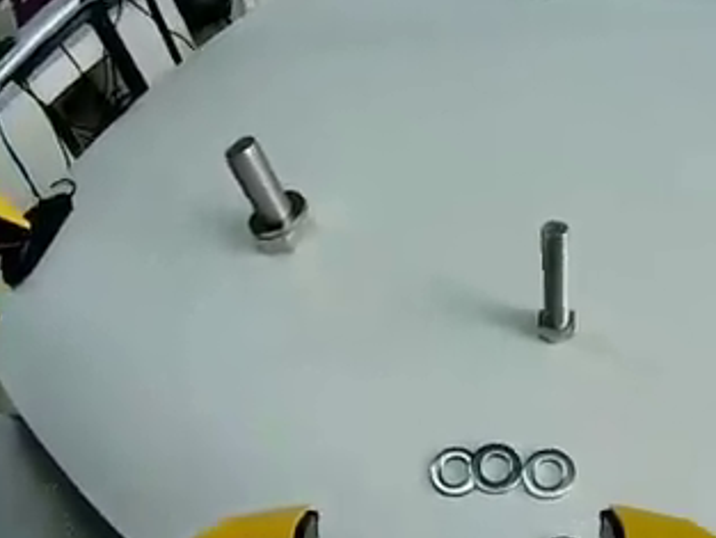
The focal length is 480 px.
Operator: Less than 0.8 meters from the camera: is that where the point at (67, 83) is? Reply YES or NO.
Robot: NO.
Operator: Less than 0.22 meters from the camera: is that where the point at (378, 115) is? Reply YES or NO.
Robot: NO.
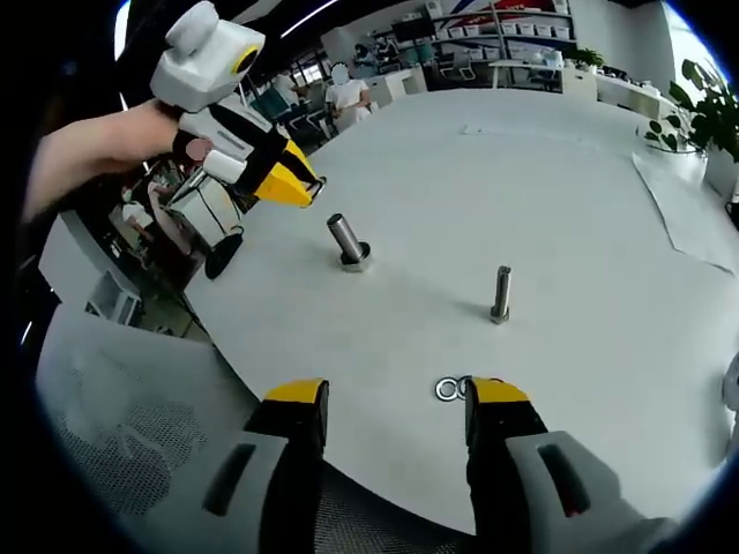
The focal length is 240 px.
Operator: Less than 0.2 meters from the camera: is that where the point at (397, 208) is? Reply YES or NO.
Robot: NO.
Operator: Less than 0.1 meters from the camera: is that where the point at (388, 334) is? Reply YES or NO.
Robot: NO.
